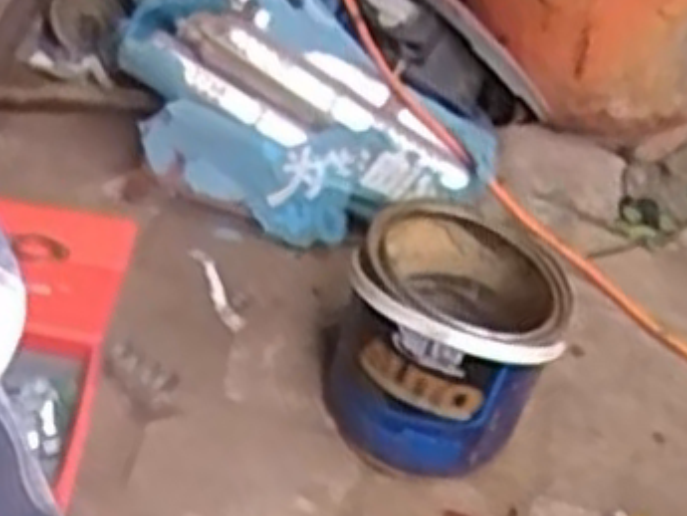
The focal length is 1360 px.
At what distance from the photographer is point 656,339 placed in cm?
123.0

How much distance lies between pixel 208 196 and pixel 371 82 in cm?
18.8

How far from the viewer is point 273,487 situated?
1037 millimetres

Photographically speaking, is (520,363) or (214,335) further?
(214,335)

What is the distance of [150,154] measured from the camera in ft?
4.029

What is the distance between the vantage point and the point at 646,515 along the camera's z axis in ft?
3.425

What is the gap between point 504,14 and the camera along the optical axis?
134.5cm

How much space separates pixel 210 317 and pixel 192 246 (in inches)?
3.45

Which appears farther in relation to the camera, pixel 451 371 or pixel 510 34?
pixel 510 34

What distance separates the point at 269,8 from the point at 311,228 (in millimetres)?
213

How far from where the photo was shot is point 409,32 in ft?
4.236

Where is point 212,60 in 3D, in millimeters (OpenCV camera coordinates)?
(-120, -180, 1228)

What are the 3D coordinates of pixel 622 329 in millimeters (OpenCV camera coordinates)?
(250, 64, 1233)

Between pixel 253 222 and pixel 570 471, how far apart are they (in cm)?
36.1

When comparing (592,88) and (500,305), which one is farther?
(592,88)

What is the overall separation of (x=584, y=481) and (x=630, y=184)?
1.372 feet

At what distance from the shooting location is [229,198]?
123.6cm

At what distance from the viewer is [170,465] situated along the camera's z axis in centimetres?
103.3

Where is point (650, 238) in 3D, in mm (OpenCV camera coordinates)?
(306, -20, 1368)

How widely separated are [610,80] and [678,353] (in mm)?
288

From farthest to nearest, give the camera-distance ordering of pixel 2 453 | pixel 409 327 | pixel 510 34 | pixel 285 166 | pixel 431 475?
pixel 510 34
pixel 285 166
pixel 431 475
pixel 409 327
pixel 2 453

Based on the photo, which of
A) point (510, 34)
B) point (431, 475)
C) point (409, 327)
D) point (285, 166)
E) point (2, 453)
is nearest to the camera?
point (2, 453)

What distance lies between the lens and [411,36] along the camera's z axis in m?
1.292
